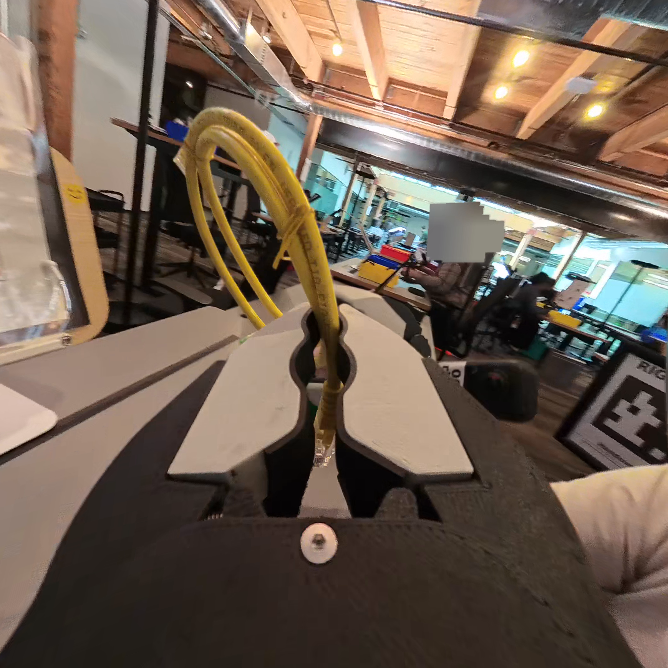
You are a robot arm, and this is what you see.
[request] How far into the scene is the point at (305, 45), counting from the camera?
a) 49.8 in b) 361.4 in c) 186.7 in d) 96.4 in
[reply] c
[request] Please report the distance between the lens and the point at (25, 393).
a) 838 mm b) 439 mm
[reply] b
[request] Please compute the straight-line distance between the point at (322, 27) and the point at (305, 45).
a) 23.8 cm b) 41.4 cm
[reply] b
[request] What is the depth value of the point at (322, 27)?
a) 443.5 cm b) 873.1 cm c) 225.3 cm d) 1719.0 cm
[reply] a
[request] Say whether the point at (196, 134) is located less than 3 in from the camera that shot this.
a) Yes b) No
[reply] b
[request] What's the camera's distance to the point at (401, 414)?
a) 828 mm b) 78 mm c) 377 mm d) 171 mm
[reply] b
